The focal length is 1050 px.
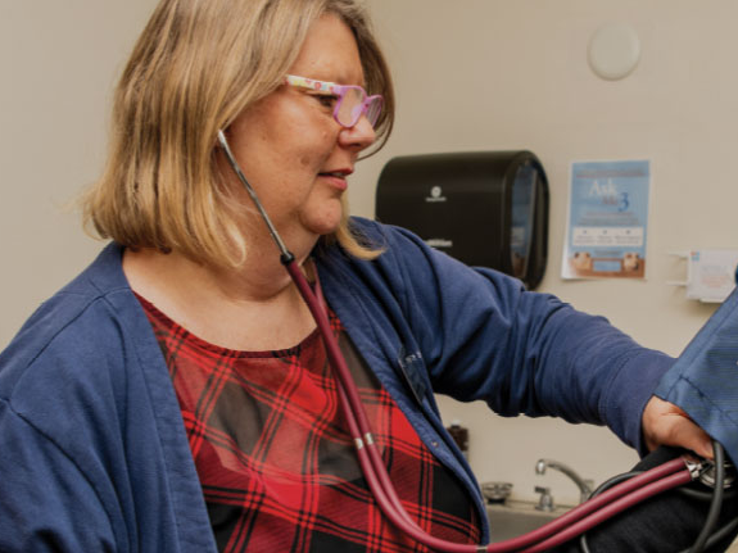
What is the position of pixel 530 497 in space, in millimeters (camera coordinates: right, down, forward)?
(374, 509, 2405)

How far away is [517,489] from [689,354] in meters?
1.50

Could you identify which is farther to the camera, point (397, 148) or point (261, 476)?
point (397, 148)

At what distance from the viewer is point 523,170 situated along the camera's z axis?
7.66ft

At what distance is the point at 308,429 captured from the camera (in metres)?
1.03

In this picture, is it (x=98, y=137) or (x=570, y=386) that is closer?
(x=570, y=386)

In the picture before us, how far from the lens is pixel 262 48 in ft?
3.32

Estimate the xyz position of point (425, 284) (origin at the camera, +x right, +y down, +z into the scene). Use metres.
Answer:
(0.07, 0.01, 1.20)

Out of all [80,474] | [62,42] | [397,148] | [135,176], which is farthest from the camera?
[397,148]

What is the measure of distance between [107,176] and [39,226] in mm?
1126

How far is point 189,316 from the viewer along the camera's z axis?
3.38 feet

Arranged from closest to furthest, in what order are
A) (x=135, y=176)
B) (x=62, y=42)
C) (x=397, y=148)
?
(x=135, y=176) < (x=62, y=42) < (x=397, y=148)

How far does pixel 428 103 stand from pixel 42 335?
5.92 feet

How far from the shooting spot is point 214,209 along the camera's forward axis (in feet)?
3.37

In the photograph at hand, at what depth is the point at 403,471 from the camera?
1.06 meters

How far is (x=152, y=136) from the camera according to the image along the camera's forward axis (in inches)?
41.4

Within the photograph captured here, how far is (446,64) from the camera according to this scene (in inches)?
102

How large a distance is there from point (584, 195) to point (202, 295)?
56.7 inches

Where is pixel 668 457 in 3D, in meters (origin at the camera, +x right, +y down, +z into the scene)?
(0.27, 0.17, 0.94)

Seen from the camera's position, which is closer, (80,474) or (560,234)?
(80,474)

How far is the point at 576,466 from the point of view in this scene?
7.62 ft

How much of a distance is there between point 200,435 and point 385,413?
0.20 meters

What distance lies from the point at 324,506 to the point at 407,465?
0.10 m
